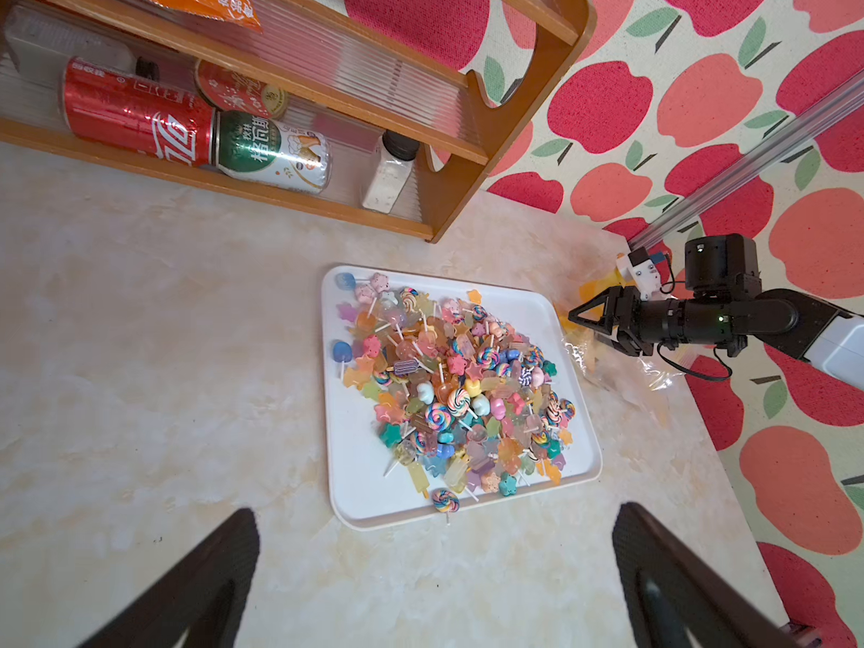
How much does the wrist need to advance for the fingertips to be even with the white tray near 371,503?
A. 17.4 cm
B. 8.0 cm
A.
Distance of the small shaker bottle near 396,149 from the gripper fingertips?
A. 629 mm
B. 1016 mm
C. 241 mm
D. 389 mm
D.
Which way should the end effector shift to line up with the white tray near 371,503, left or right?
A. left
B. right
A.
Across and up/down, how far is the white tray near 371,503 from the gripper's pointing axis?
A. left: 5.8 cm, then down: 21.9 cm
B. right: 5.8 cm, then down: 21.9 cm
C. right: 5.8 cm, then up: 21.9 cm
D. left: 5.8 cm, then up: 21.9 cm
A.
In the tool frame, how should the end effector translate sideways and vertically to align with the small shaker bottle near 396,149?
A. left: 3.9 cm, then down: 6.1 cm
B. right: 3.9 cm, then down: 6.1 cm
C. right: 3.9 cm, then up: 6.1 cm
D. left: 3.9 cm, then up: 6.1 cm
D.
